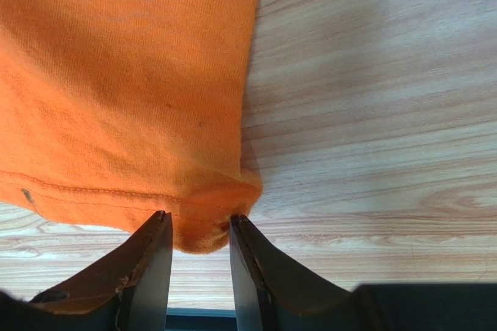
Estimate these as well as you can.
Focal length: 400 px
Question: Where is the orange cloth at pixel (29,76) left-right relative to the gripper fingers, and how far in mm?
Answer: 56mm left.

